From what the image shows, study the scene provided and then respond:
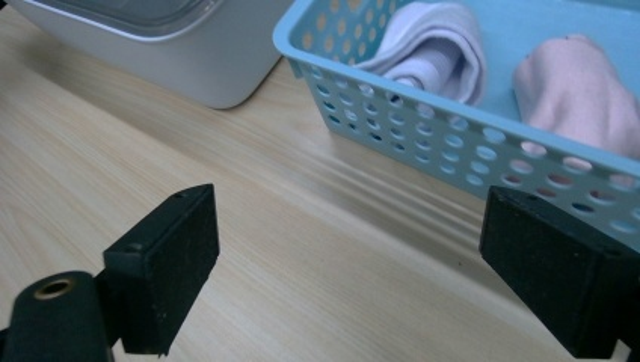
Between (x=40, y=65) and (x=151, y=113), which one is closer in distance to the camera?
(x=151, y=113)

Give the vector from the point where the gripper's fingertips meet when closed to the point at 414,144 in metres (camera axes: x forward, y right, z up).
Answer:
(0.066, 0.043, 0.026)

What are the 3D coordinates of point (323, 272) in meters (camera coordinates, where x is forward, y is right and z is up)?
(0.195, 0.003, -0.055)

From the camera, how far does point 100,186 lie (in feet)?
0.867

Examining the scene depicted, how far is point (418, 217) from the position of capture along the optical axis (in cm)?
19.6

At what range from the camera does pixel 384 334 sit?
17.4cm

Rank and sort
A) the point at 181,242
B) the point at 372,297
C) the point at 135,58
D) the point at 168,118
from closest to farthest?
1. the point at 181,242
2. the point at 372,297
3. the point at 135,58
4. the point at 168,118

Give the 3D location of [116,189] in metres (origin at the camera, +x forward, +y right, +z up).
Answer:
(0.259, -0.161, -0.007)

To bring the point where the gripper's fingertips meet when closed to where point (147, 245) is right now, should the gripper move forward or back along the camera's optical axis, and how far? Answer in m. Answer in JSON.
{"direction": "back", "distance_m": 0.048}

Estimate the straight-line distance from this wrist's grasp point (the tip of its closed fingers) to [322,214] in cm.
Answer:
9.9

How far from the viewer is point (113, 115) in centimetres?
29.8

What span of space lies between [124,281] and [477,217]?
7.06 inches

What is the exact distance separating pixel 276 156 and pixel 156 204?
0.098 metres

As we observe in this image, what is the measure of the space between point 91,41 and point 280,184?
0.208m

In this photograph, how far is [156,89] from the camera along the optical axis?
0.298 metres

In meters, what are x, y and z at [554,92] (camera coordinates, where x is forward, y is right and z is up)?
(0.154, 0.111, 0.041)

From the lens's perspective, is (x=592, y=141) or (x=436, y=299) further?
(x=436, y=299)

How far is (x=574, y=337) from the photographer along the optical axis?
6.8 cm

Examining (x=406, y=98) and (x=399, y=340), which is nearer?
(x=406, y=98)

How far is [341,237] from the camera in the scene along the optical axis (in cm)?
20.1

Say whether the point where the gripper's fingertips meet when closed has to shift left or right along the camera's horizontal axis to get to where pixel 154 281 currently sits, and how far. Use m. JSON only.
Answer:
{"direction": "left", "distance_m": 0.041}

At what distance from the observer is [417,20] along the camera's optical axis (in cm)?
20.5

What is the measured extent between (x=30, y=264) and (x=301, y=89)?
0.804 feet

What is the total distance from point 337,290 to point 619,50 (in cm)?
23.5

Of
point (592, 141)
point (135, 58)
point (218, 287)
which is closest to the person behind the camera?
point (592, 141)

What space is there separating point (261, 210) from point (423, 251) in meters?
0.106

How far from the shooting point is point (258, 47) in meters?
0.244
